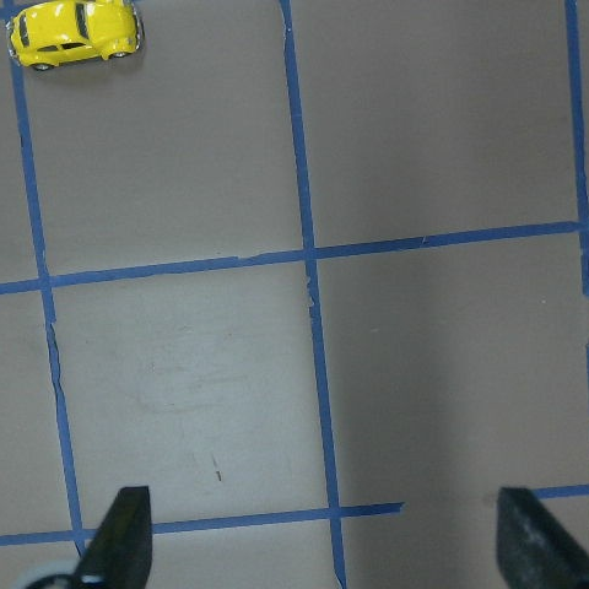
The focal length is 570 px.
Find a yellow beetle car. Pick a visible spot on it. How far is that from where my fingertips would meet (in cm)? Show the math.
Where the fingertips would meet: at (319, 500), depth ≈ 16.0 cm
Yellow beetle car: at (55, 33), depth ≈ 46.8 cm
Ahead = object depth - fingertip depth = 46.8 - 16.0 = 30.8 cm
Right of the fingertips ≈ -19.6 cm
Down from the fingertips ≈ -27.3 cm
Total distance = √(ahead² + right² + down²) = √(30.8² + (-19.6)² + (-27.3)²) = 45.6 cm
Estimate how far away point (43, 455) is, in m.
0.53
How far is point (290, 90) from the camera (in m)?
0.50
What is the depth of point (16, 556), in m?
0.54
